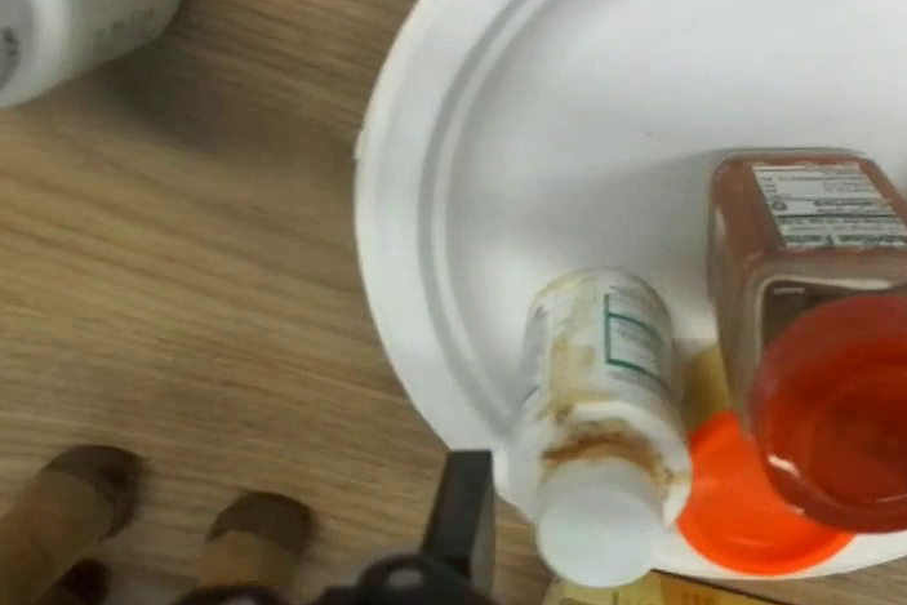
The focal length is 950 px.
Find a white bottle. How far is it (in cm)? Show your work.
Location: (594, 472)
Edges: (522, 410), (686, 448)
Size in pixels = √((686 - 522)² + (448 - 410)²) = 168 px
Real size ≈ 3.7 cm
Distance from the camera = focal length × real size / size in pixels = 950 × 3.7 / 168 = 20.9 cm
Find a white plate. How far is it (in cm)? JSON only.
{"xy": [656, 23], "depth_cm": 23.2}
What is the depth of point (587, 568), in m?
0.197
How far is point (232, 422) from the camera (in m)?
0.301
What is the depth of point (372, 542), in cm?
32.3
